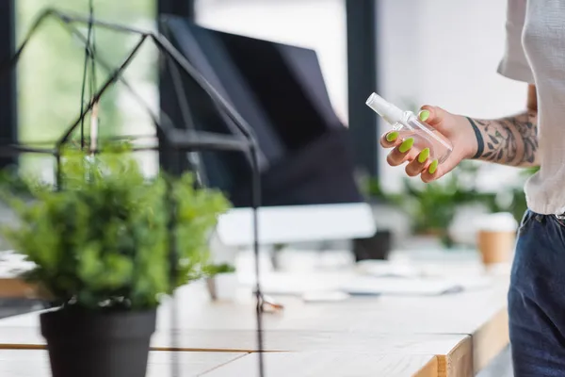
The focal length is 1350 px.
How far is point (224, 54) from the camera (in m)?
2.545
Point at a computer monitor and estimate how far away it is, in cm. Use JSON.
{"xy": [280, 133], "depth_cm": 268.4}
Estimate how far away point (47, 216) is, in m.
1.478
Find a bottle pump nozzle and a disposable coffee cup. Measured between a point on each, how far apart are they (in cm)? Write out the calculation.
Bottle pump nozzle: pixel (385, 108), depth ≈ 180.1 cm
Disposable coffee cup: pixel (496, 238), depth ≈ 282.9 cm
Gap across the image ≈ 37.7 cm
Depth gap = 282.9 - 180.1 = 102.8 cm
Distance = √(gap across the image² + depth gap²) = √(37.7² + 102.8²) = 109.5 cm
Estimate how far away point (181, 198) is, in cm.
153.1
